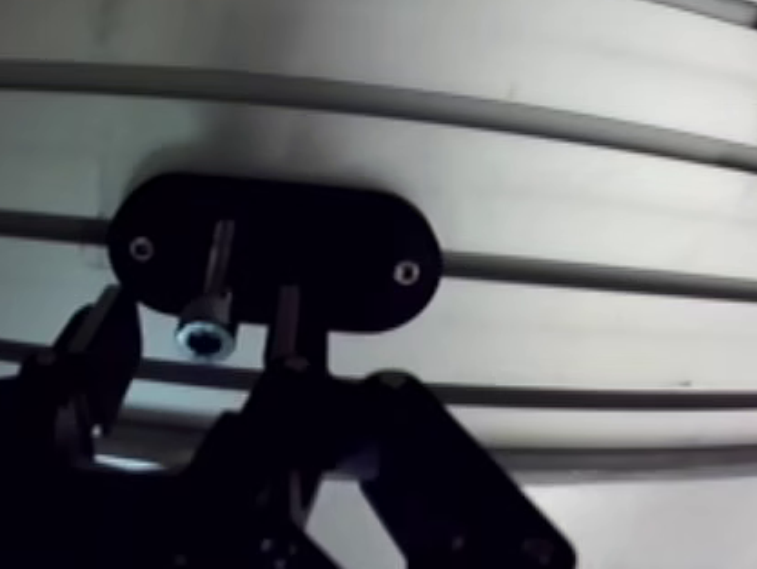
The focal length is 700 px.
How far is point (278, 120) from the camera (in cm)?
20.8
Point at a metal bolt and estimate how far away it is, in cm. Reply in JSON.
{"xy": [405, 268], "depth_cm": 21.2}
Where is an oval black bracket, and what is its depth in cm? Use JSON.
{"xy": [338, 242], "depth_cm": 21.0}
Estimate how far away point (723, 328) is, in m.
0.24
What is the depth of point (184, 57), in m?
0.20
